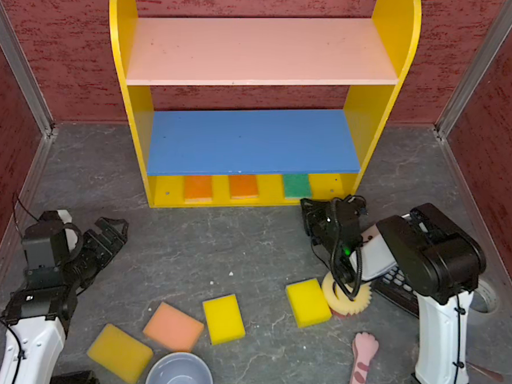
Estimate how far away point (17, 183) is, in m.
1.130
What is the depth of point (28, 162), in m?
1.192
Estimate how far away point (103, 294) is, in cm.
91.0
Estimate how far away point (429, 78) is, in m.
1.151
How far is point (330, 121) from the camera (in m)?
1.044
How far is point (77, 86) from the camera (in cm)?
117.4
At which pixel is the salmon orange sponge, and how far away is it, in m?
(170, 328), 0.842 m
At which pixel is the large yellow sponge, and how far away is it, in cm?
(115, 349), 82.3 cm
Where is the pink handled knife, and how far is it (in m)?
(364, 345), 0.820 m
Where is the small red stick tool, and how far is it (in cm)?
(497, 375), 81.1 cm
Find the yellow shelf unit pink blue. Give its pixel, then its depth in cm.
(190, 159), 91.9 cm
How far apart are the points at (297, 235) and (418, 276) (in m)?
0.439
